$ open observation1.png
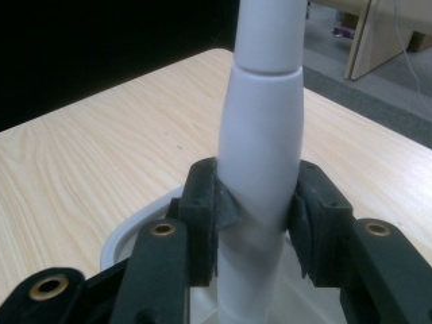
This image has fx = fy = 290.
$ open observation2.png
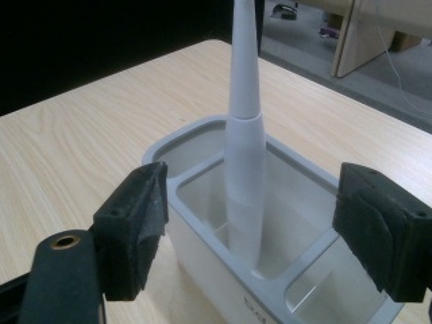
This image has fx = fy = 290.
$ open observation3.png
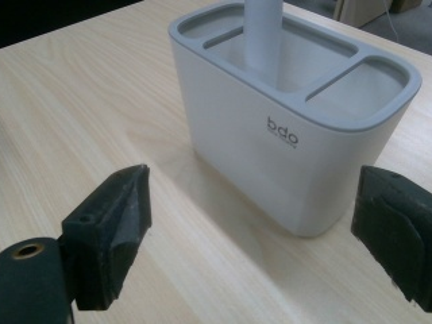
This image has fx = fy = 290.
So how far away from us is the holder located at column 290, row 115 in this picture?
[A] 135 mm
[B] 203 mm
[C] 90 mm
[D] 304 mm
A
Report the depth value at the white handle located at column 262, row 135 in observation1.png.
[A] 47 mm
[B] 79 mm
B
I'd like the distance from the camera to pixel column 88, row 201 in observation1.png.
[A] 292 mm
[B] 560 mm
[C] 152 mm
A
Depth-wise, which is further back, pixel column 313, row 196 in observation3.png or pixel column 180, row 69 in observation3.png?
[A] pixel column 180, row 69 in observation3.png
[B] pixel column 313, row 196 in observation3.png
A
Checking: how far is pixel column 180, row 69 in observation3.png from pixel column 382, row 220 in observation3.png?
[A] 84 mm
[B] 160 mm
B
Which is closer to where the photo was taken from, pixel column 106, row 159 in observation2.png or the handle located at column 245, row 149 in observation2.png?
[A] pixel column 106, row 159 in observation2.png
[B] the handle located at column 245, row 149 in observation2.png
B
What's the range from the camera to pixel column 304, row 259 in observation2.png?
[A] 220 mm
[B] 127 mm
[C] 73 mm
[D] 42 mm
B
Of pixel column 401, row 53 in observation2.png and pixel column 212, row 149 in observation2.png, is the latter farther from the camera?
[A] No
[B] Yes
A
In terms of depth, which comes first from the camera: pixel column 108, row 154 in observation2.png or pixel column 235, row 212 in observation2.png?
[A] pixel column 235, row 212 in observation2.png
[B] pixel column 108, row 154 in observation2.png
A
